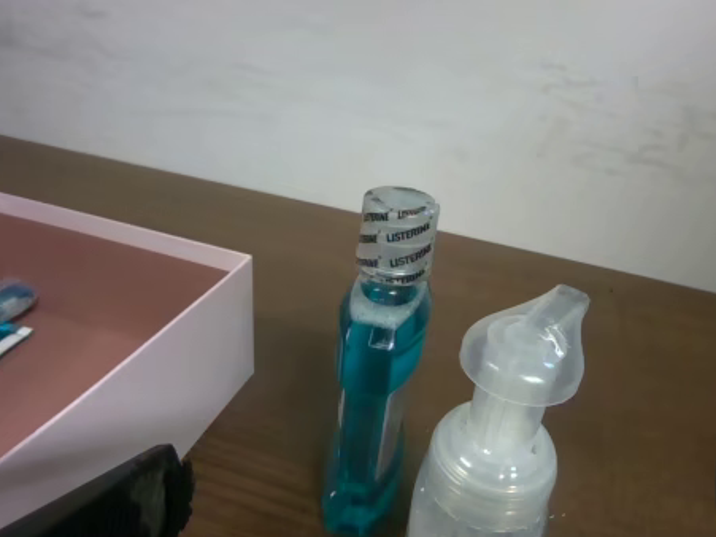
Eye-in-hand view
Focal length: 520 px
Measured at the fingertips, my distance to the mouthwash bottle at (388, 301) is 0.12 meters.
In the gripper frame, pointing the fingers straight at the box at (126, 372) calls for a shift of 0.13 meters left and 0.05 meters down.
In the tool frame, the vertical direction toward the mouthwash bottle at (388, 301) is down.
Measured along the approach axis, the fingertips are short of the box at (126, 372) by 0.11 meters.
